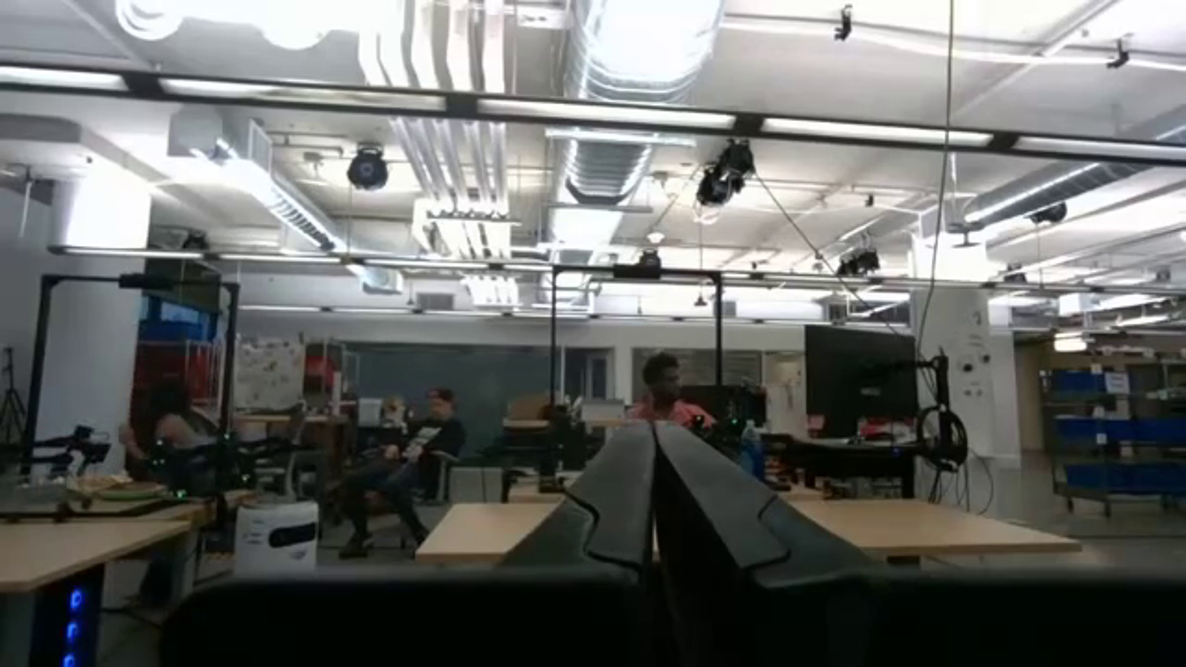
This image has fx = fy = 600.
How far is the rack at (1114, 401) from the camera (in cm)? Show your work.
Real size: about 86.3 cm
Edge pixels: (1113, 357), (1117, 500)
Size in the image = sqrt((1117 - 1113)^2 + (500 - 357)^2) = 143 px
Depth = focal length * real size / size in the image = 600 * 86.3 / 143 = 362.1 cm
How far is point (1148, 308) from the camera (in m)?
3.67
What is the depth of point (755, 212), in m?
3.44
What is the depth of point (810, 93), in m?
2.44
